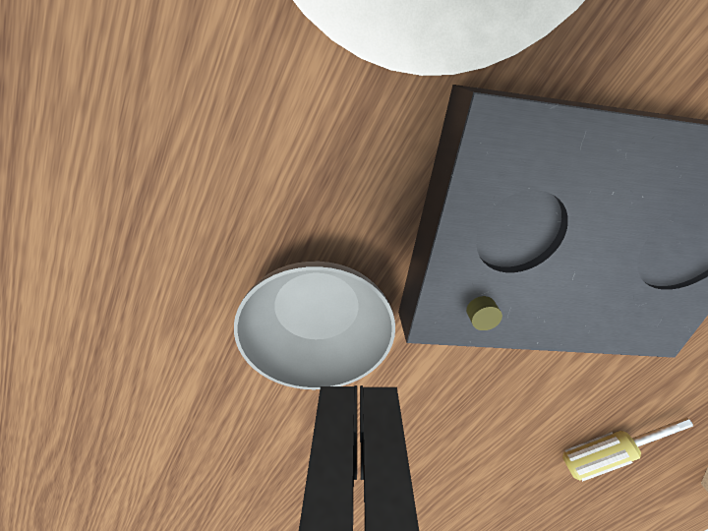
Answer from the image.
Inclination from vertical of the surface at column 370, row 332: 43 deg
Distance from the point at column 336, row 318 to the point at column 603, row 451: 26.2 cm
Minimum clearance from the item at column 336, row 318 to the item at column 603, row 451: 22.2 cm
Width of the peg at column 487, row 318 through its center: 1.6 cm
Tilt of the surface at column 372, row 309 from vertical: 46 deg
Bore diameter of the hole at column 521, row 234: 4.5 cm
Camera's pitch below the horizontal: 58 deg
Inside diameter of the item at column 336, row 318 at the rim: 8.5 cm
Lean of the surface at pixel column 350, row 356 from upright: 38 deg
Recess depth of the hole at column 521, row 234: 0.6 cm
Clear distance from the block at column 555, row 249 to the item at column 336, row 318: 0.8 cm
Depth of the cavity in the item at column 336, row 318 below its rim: 2.4 cm
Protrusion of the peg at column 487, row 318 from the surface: 0.9 cm
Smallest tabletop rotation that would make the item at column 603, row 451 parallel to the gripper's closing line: 33 deg
